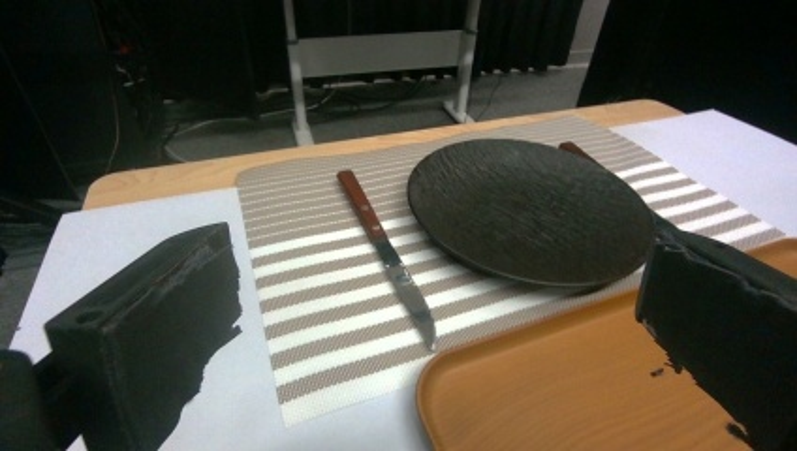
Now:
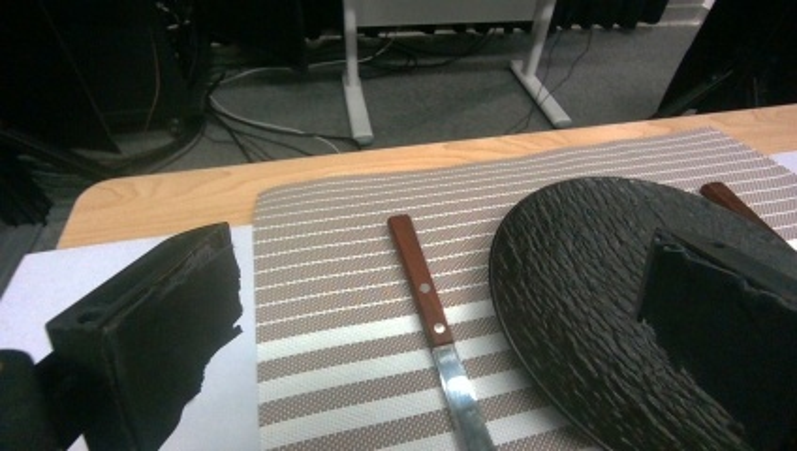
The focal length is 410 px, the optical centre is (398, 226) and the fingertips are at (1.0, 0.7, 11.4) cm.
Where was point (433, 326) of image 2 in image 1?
[371, 227]
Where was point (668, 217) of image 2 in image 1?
[531, 158]
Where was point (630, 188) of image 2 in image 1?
[506, 144]
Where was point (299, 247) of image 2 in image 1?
[273, 196]
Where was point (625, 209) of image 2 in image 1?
[502, 155]
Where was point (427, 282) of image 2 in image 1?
[366, 204]
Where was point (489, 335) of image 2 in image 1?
[413, 233]
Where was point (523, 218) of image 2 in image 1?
[431, 163]
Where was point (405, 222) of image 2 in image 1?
[349, 174]
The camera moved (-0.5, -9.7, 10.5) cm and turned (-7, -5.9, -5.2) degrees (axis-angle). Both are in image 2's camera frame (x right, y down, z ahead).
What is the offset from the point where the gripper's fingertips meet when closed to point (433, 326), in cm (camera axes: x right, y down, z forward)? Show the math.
Same point in image 1: (371, 227)
Lens distortion: small
Corrected for the turn = (371, 227) rotated by (7, 5.9, 5.2) degrees = (416, 176)
Shift in y = 176 − 326 = -150 px
Pixels from centre = 176 − 226 = -50 px
Depth = (focal length × move down − pixels from centre × move ahead) ÷ shift = (410 × (-9.7) − (-50) × 10.5) ÷ (-150) = (-3977 − (-525)) ÷ (-150) = -3452 ÷ (-150) = 23.0 cm
Right of the camera = (x − centre x) × depth ÷ focal length = (433 − 398) × 23.0 ÷ 410 = 2.0 cm
Down from the camera = (y − centre y) × depth ÷ focal length = (326 − 226) × 23.0 ÷ 410 = 5.6 cm
From the fingertips = (right, down, depth) − fingertips = (2.0, 5.6, 23.0) − (1.0, 0.7, 11.4) = (1.0, 4.9, 11.6) cm
Would the fingertips close on that exact spot? no
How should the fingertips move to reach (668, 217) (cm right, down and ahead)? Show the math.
Same point in image 1: (531, 158)
Lens distortion: small
Corrected for the turn = (531, 158) rotated by (7, 5.9, 5.2) degrees = (592, 117)
Shift in y = 117 − 217 = -100 px
Pixels from centre = 117 − 226 = -109 px
Depth = (focal length × move down − pixels from centre × move ahead) ÷ shift = (410 × (-9.7) − (-109) × 10.5) ÷ (-100) = (-3977 − (-1144.5)) ÷ (-100) = -2832.5 ÷ (-100) = 28.3 cm
Right of the camera ≈ 18.8 cm
Down from the camera ≈ -0.6 cm
From the fingertips = (right, down, depth) − fingertips = (18.8, -0.6, 28.3) − (1.0, 0.7, 11.4) = (17.8, -1.3, 16.9) cm
Would the fingertips close on that exact spot? no
